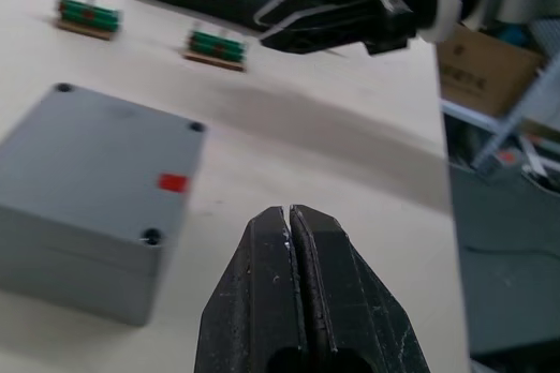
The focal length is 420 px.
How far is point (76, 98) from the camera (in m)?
0.186
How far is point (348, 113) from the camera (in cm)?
34.6
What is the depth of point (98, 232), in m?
0.139
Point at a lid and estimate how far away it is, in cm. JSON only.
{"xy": [96, 139], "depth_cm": 17.0}
